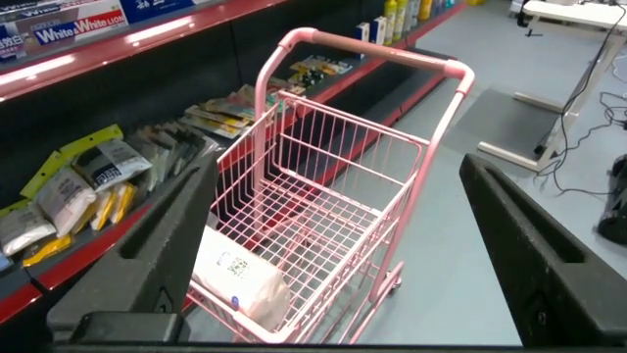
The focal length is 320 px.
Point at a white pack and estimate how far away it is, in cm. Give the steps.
Location: (240, 279)
Edge pixels: (225, 301), (256, 255)
Size in the image = √((256 - 225)² + (301 - 255)²) = 55 px
Physical size ≈ 7.4 cm
Distance = focal length × physical size / size in the image = 320 × 7.4 / 55 = 43.1 cm
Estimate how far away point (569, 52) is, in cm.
268.1
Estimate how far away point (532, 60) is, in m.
2.567
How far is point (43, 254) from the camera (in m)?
0.778
